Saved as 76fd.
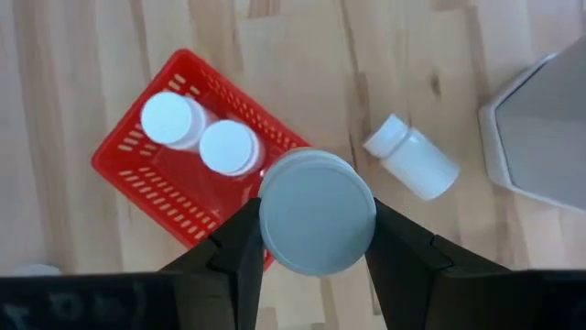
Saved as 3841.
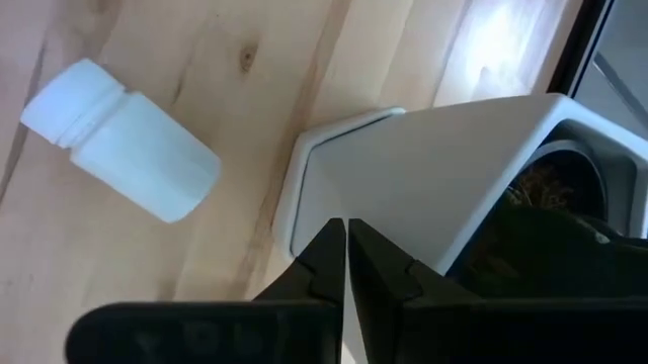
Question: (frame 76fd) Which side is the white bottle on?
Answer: right

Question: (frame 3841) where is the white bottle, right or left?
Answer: left

